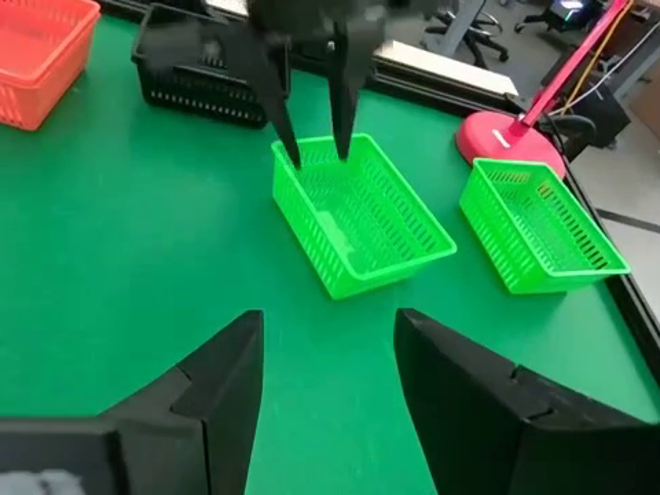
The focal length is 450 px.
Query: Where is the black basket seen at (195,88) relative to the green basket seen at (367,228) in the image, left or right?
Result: left
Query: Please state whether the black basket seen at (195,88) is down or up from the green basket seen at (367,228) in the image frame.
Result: up
